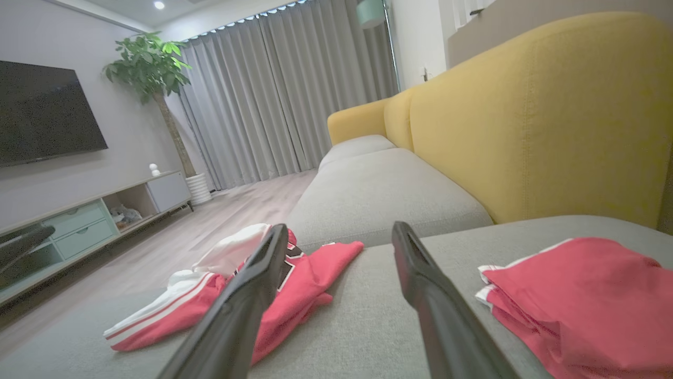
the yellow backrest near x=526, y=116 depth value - 468 mm
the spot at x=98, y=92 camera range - 2393 mm
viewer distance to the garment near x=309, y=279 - 305 mm
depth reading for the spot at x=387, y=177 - 865 mm
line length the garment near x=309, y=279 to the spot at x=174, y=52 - 3723 mm
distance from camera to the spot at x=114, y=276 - 1648 mm
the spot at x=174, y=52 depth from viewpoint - 2914 mm
